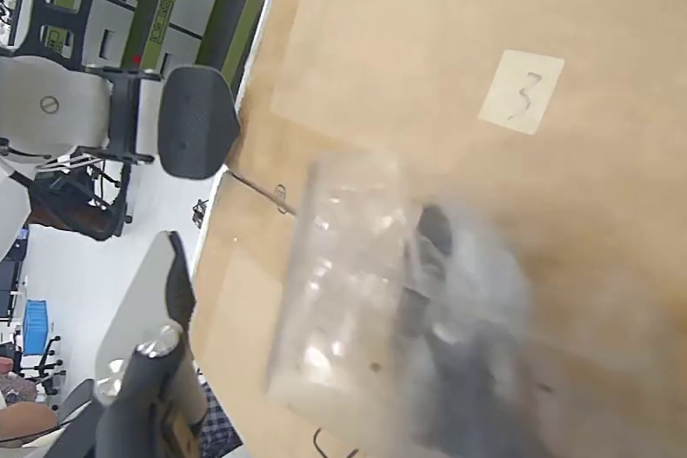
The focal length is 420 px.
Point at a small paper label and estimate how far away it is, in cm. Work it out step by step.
Pixel: (523, 92)
Endpoints: (506, 128), (534, 53)
Size in the image = sqrt((534 - 506)^2 + (128 - 53)^2) = 80 px
True size: about 2.1 cm
Distance from the camera = focal length * true size / size in the image = 420 * 2.1 / 80 = 11.0 cm
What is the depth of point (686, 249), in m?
0.078
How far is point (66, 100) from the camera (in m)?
0.212
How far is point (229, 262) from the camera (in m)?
0.235
